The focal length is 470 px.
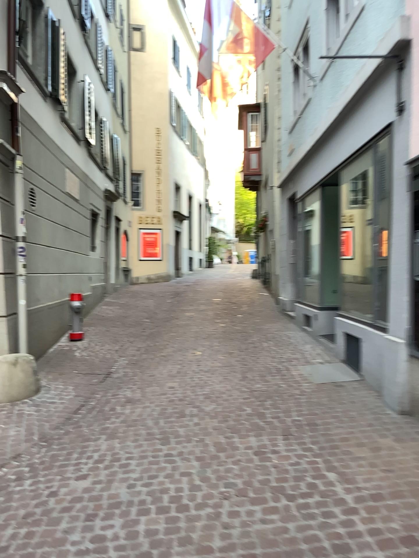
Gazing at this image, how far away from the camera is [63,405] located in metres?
4.68

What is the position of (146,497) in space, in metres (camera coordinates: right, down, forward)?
(-0.38, 1.36, 2.85)

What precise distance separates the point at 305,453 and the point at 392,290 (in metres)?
1.64

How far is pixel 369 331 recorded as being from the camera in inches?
177

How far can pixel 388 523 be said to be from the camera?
2375mm

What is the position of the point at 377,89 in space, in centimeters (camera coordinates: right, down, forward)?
(163, -177, 453)

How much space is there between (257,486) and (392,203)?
260 cm

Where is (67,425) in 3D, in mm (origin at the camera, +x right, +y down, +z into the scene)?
(-1255, 1357, 4176)

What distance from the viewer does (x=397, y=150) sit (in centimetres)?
403

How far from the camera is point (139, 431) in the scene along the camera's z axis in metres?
3.91

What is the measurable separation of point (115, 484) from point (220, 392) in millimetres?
1813

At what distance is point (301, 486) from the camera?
110 inches

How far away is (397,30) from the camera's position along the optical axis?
400cm

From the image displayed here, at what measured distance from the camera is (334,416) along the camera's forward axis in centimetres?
385

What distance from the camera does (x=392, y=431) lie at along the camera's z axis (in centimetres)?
349

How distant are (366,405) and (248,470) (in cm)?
148

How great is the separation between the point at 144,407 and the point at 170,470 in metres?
1.37
